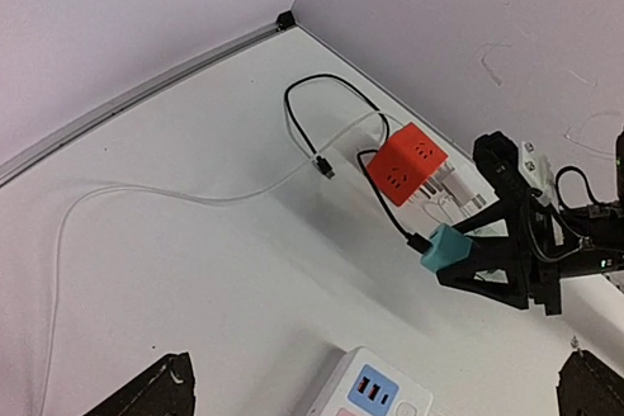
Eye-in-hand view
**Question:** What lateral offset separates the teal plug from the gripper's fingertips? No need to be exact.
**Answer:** The lateral shift required before the jaws line up with the teal plug is 6cm right.

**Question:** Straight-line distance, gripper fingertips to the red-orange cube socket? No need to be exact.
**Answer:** Measured from the fingertips, the red-orange cube socket is 36cm away.

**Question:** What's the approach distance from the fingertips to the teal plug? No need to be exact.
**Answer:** The axial distance from the jaws to the teal plug is 23cm.

